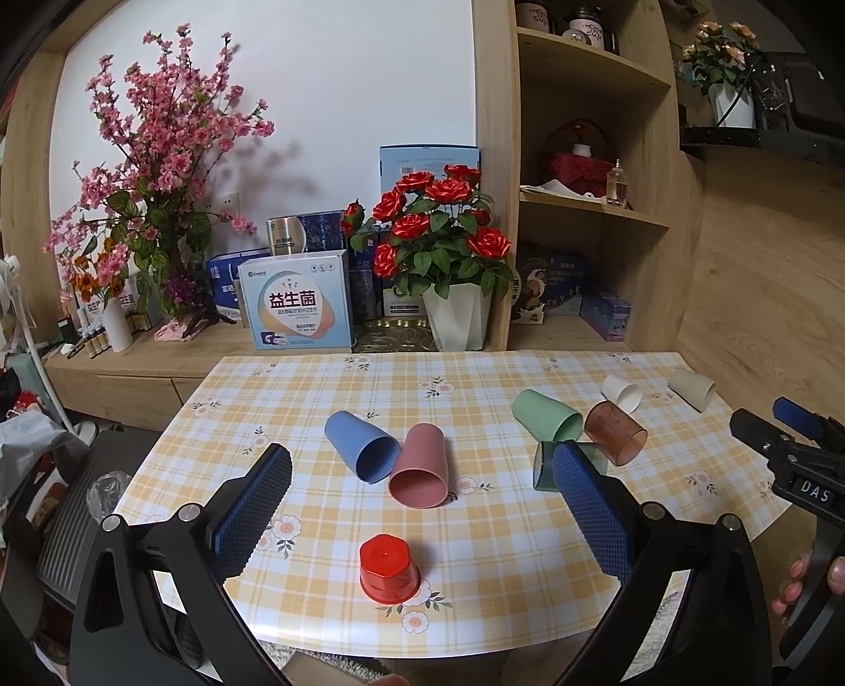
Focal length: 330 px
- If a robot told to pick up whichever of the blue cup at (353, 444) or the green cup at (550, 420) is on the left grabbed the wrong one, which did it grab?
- the green cup
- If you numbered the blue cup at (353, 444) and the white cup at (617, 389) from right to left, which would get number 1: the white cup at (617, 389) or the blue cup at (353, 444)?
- the white cup
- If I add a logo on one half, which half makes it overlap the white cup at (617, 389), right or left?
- right
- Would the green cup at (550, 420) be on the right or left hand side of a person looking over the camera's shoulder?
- right
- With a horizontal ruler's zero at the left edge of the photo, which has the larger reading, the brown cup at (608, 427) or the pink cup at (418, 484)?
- the brown cup
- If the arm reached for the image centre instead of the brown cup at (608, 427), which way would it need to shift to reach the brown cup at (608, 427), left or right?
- right
